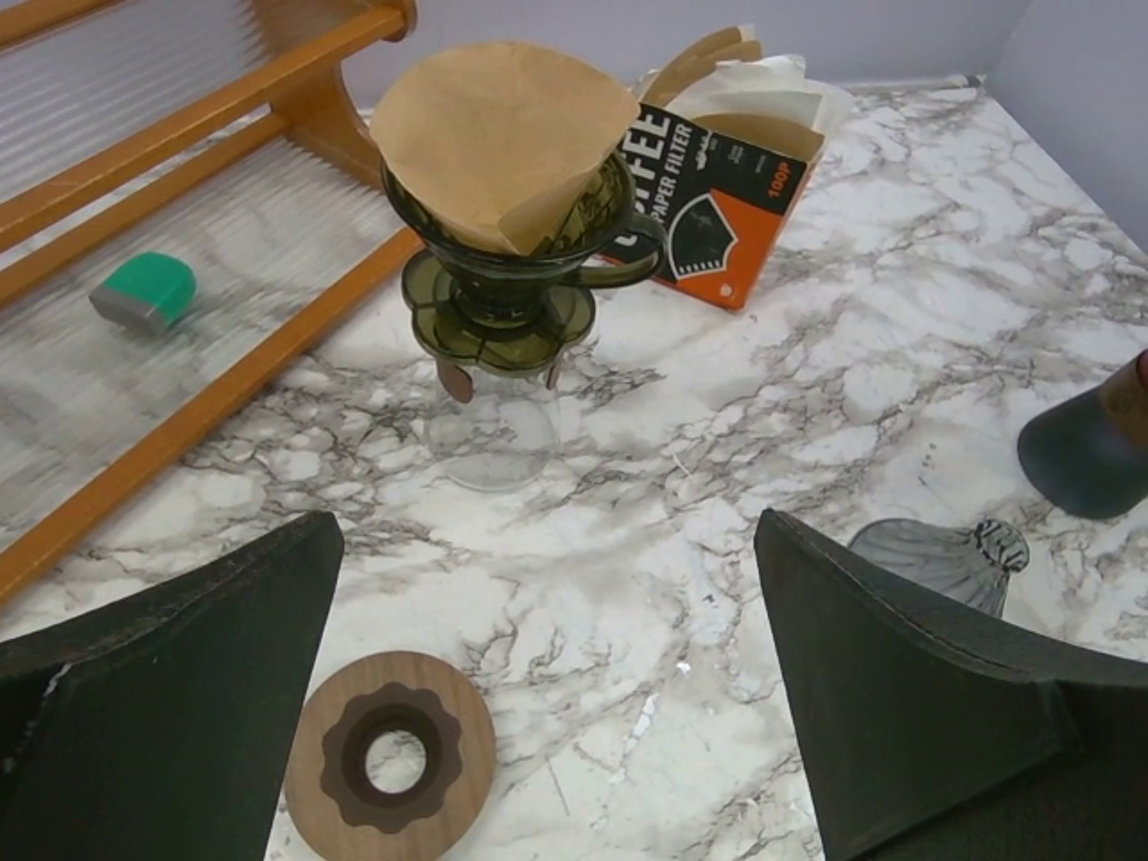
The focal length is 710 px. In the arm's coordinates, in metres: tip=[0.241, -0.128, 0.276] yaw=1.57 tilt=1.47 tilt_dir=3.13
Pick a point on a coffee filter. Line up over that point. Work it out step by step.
Coffee filter: at (495, 133)
Going straight down, the gripper lands at: (490, 745)
Gap right in the picture: about -0.021 m
Gap up in the picture: about 0.188 m
Picture right, in the arm's axes = (cos(yaw), sin(yaw)) = (cos(1.57), sin(1.57)) = (0.001, 1.000)
Picture up, in the arm's axes = (-sin(yaw), cos(yaw)) = (-1.000, 0.001)
Move = gap right * picture right + gap up * picture up = -0.021 * (0.001, 1.000) + 0.188 * (-1.000, 0.001) = (-0.188, -0.021) m
Target = tip + move = (0.241, -0.128) + (-0.188, -0.021) = (0.053, -0.149) m
Distance to move = sqrt((-0.188)^2 + (-0.021)^2) = 0.189 m
Lined up already (within 0.02 m)? 0.189 >= 0.02, so no
